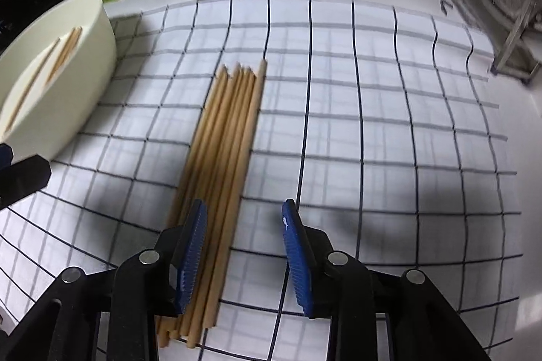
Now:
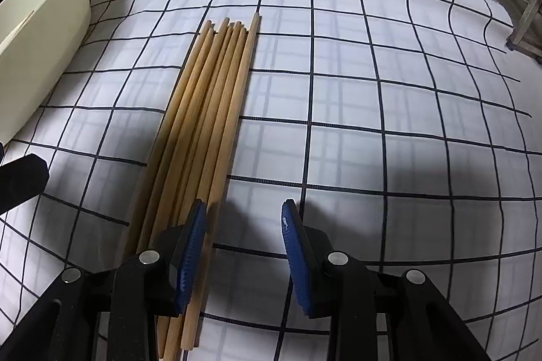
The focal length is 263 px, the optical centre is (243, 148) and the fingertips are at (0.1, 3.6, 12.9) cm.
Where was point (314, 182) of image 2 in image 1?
[305, 202]
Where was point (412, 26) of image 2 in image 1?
[397, 65]
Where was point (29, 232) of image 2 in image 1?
[73, 240]
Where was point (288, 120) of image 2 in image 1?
[287, 154]
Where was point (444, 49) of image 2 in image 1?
[424, 84]
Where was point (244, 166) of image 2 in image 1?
[253, 189]
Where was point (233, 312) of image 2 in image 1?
[244, 298]
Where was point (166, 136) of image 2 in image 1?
[192, 166]
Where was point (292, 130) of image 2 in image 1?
[290, 161]
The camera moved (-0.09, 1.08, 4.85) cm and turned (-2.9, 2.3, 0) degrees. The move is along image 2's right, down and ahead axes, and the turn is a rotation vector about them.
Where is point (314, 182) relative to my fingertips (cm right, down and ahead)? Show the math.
In image 1: (305, 202)
Lens distortion: too large to triangulate
Estimated depth ≈ 13.9 cm
Right of the camera ≈ 3.9 cm
Down from the camera ≈ 1.9 cm
From the fingertips = (right, down, depth) - fingertips = (3.9, 1.9, 13.9) - (0.1, 3.6, 12.9) = (3.8, -1.7, 1.0) cm
Between the fingers? maybe
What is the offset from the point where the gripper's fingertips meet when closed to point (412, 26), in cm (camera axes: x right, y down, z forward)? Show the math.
In image 1: (397, 65)
Lens distortion: too large to triangulate
Estimated depth ≈ 17.9 cm
Right of the camera ≈ 15.1 cm
Down from the camera ≈ -10.9 cm
From the fingertips = (right, down, depth) - fingertips = (15.1, -10.9, 17.9) - (0.1, 3.6, 12.9) = (15.0, -14.5, 5.0) cm
Between the fingers? no
